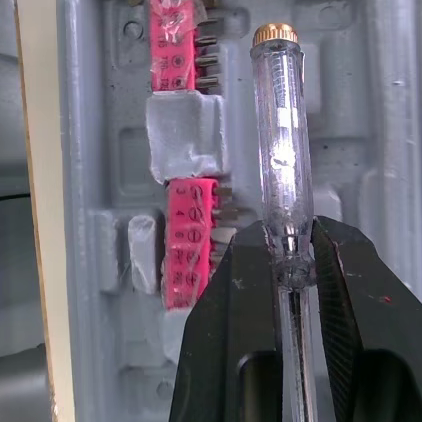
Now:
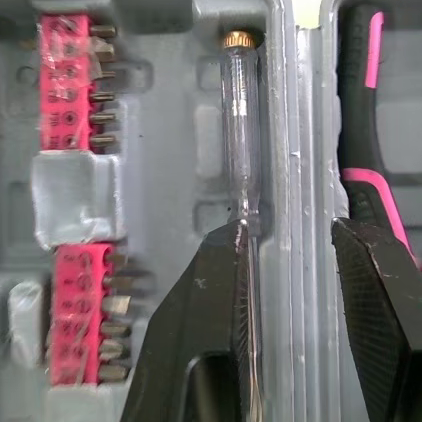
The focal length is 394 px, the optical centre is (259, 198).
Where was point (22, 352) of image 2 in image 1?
[140, 278]
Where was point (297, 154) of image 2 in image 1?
[399, 83]
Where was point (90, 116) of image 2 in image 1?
[196, 59]
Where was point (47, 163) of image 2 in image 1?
[159, 103]
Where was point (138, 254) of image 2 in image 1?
[240, 191]
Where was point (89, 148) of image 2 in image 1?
[195, 89]
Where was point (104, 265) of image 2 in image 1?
[212, 197]
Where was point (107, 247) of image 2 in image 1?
[214, 181]
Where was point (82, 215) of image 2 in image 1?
[190, 152]
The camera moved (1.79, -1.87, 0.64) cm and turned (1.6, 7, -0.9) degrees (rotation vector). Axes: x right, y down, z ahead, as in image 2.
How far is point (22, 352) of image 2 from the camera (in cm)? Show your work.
Match in image 1: (140, 278)
Lens distortion: small
With the camera's turn undone = (140, 278) rotated by (-1.6, -7, 0.9) degrees = (83, 291)
Shift in x = 83 - 22 = 61 px
Pixels from centre = 83 - 259 = -176 px
Depth = (focal length × move right - pixels from centre × move ahead) / shift = (394 × 1.79 - (-176) × 0.64) / 61 = (705.26 - (-112.64)) / 61 = 817.9 / 61 = 13.4 cm
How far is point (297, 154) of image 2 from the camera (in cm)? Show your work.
Match in image 1: (399, 83)
Lens distortion: small
With the camera's turn undone = (399, 83) rotated by (-1.6, -7, 0.9) degrees = (348, 100)
Shift in y = 100 - 154 = -54 px
Pixels from centre = 100 - 198 = -98 px
Depth = (focal length × move down - pixels from centre × move ahead) / shift = (394 × (-1.87) - (-98) × 0.64) / (-54) = (-736.78 - (-62.72)) / (-54) = -674.06 / (-54) = 12.5 cm
